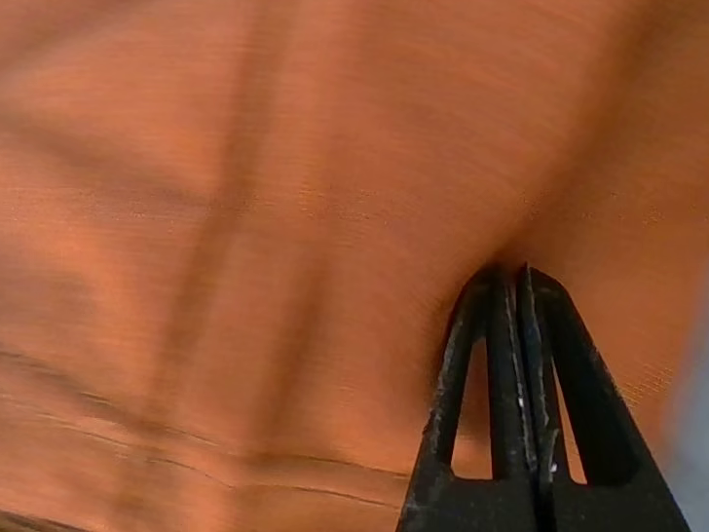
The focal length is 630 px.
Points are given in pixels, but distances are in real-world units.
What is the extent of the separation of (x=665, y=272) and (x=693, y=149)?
1.20 inches

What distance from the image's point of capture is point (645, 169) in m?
0.14

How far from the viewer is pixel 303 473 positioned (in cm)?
15.4

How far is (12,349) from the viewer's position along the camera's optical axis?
0.535 feet

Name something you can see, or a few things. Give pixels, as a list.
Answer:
- fabric [172, 233]

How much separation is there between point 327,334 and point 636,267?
0.08 m

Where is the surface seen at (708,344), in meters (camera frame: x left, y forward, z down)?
(-0.095, 0.156, 0.021)

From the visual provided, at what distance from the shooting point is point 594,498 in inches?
2.88

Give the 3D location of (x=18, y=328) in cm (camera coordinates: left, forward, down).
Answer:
(7.8, 16.2, 1.5)

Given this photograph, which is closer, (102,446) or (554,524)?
(554,524)

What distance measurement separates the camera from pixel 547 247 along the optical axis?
5.71 inches

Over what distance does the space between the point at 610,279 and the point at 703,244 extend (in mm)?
27

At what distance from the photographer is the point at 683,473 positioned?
165 mm

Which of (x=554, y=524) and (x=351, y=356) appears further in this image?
(x=351, y=356)

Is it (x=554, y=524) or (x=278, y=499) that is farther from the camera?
(x=278, y=499)

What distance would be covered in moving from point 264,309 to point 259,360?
0.01 metres

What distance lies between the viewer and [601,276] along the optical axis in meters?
0.15

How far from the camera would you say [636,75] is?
0.14m
